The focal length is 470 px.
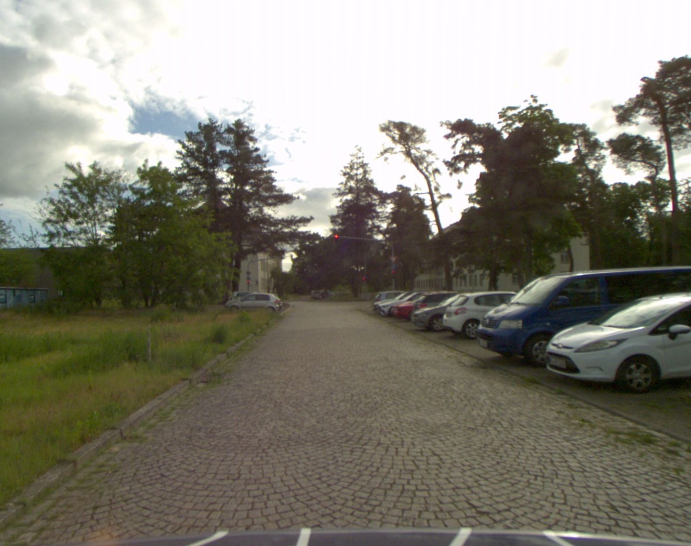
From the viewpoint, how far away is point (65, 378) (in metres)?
7.53

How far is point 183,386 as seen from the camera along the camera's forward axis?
26.4ft

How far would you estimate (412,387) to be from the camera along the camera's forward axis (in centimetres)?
834

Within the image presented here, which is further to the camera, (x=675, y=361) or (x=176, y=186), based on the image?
(x=176, y=186)

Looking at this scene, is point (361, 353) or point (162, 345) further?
point (361, 353)

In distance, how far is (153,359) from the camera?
9679 millimetres

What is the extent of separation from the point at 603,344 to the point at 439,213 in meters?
45.7

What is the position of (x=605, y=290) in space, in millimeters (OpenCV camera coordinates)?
(5210, 370, 10095)

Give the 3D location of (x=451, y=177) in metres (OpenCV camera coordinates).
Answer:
(7.39, -6.85, 35.25)

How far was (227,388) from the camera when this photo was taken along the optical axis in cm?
860

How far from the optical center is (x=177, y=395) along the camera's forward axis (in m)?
7.43

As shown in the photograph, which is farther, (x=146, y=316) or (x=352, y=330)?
(x=146, y=316)

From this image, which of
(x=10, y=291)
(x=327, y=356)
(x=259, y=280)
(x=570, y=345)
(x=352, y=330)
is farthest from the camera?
(x=259, y=280)

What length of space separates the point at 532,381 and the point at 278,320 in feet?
62.8

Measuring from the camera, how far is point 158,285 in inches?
1230

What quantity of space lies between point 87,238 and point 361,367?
29074 millimetres

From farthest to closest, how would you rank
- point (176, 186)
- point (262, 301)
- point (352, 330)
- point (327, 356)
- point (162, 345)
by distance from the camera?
point (262, 301) → point (176, 186) → point (352, 330) → point (327, 356) → point (162, 345)

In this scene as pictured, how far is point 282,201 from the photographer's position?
174 ft

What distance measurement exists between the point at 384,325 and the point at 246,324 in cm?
707

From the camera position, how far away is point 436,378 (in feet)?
30.7

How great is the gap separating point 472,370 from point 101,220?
30143 millimetres

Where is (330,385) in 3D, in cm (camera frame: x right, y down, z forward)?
(-31, 201, 836)

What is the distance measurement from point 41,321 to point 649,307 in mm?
25219
